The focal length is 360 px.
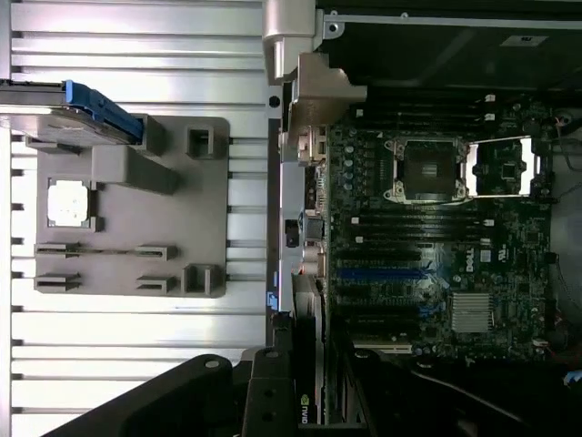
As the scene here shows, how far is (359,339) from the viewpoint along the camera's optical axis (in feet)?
1.312

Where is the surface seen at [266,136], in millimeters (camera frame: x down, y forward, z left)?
(-100, 412, 27)

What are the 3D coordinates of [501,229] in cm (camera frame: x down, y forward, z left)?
(0.8, 40.1, -23.9)

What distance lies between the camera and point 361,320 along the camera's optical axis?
1.314ft

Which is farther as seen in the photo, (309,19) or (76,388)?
(76,388)

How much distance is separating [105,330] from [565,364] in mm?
531

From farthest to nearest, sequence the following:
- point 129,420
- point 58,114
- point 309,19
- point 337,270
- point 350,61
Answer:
point 337,270 → point 350,61 → point 58,114 → point 309,19 → point 129,420

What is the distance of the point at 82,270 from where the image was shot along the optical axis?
1.335ft

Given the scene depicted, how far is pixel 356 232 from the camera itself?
15.56 inches

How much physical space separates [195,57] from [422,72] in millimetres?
251

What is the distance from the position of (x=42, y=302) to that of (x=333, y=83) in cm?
44.9

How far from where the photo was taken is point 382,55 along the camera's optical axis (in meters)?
0.321

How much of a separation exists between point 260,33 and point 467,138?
0.264m

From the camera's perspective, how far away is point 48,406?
417mm

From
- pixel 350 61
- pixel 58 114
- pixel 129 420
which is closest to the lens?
pixel 129 420

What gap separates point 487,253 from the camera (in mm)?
401

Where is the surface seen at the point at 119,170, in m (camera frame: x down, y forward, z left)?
(-0.040, 0.270, 0.129)

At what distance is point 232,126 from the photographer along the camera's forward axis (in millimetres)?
412

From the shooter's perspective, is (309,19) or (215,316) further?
(215,316)

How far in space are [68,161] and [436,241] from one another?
0.427 m

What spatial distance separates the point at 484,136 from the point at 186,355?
42.1 centimetres

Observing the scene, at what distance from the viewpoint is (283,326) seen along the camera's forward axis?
136 millimetres
